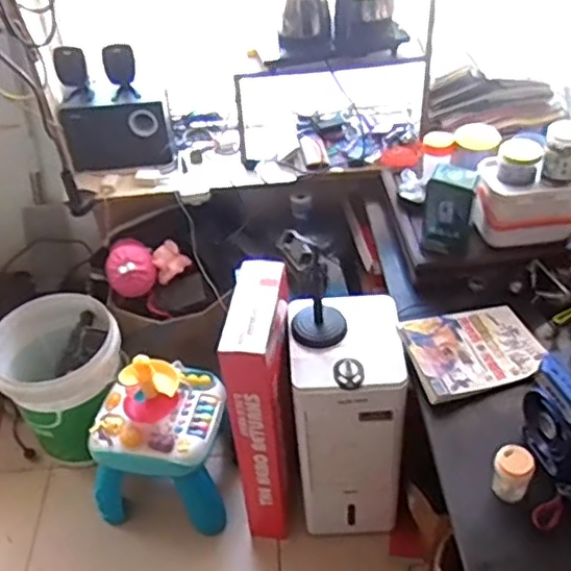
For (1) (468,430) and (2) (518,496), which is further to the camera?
(1) (468,430)

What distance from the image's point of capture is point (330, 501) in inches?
58.94

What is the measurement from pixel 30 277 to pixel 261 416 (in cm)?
106.8

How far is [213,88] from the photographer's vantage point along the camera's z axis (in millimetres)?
1851

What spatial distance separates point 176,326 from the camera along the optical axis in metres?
1.725

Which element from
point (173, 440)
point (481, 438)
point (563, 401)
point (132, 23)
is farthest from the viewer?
point (132, 23)

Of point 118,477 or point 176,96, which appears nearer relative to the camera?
point 118,477

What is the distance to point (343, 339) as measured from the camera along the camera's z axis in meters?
1.335

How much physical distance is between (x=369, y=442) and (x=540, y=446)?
0.345 metres

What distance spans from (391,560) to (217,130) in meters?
1.207

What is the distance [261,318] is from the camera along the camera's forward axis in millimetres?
1245

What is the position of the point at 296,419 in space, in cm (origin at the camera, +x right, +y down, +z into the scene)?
(2.1, 26.1, 131.3)

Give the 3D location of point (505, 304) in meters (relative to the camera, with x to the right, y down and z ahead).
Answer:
(0.459, 0.040, 1.417)

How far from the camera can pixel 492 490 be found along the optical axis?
3.612 feet

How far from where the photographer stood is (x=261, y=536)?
1564 mm

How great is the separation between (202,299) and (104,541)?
63.9 cm

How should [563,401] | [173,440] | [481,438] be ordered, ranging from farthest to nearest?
[173,440] > [481,438] > [563,401]

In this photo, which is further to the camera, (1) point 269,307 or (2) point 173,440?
(2) point 173,440

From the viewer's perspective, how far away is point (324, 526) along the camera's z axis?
1.558 m

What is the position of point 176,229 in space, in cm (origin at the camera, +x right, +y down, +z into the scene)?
(-29.3, -15.0, 181.0)

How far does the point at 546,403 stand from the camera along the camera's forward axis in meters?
1.062

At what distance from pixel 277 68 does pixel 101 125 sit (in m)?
0.486

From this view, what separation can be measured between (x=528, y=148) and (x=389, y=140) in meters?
0.481
